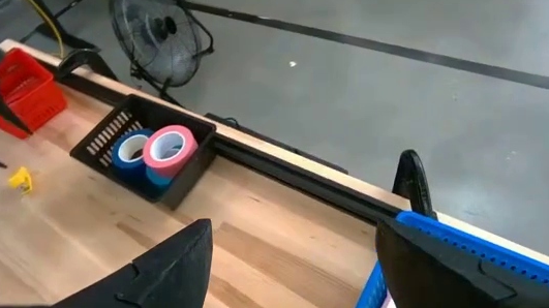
Q: left/right distance from the fingertips to the blue bin at column 526, row 267
In cm, please.
A: right by 18.4cm
Q: How distant is the pink tape roll at column 171, row 147 from the gripper fingertips? In cm, please.
A: 31.8cm
Q: For alignment with the black bin at column 139, row 113, is a rightward move of the end effector required?
A: nope
Q: Figure out if the end effector must move up or down in its own image frame to point at the blue bin at column 526, row 267.
A: down
Q: tcp to the blue bin at column 526, row 267 along the approach axis, how far
In cm, please.
A: 11.3cm
